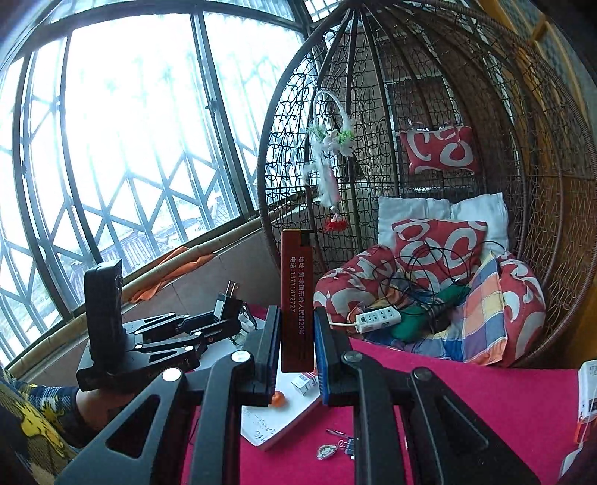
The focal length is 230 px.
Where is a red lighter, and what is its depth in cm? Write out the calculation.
Pixel: (297, 300)
Endpoints: (280, 300), (312, 300)
Span in pixels = 312 - 280 = 32 px
True span ≈ 1.6 cm
Distance = focal length · true span / span in pixels = 230 · 1.6 / 32 = 11.5 cm
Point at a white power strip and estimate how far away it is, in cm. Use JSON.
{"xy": [377, 319], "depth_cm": 58.8}
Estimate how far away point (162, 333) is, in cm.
21.0
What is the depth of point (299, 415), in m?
0.377
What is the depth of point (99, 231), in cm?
62.0
